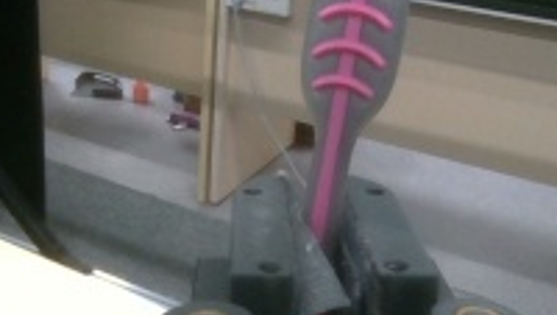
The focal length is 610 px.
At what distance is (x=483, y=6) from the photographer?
834mm

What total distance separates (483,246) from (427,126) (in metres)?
0.480

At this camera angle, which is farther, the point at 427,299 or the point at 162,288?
the point at 162,288

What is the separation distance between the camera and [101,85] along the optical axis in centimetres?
253.3

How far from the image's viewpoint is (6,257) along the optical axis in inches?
17.05

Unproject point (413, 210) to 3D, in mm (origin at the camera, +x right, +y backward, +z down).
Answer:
(404, -1834, 161)

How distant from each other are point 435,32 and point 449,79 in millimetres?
107

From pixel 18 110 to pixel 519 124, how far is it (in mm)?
1073

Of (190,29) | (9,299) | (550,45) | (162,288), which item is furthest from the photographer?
(190,29)

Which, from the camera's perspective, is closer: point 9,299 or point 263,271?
point 263,271

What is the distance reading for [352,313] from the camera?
8.2 cm

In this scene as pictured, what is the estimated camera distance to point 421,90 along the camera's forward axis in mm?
1380

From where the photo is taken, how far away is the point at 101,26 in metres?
1.687

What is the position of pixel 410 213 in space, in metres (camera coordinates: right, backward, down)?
(0.394, -1.822, 0.168)

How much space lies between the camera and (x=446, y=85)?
1.350 m

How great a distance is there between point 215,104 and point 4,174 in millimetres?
555

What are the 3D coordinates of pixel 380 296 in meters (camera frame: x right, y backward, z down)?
(0.013, -0.075, 0.017)

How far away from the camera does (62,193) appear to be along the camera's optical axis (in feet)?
5.808

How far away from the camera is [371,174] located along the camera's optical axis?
202.6 centimetres

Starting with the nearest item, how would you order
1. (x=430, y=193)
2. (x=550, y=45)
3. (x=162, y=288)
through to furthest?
1. (x=550, y=45)
2. (x=162, y=288)
3. (x=430, y=193)

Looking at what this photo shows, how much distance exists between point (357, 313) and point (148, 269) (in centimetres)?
146.4

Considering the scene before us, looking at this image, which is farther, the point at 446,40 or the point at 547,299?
the point at 547,299

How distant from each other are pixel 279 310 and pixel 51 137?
2172 millimetres
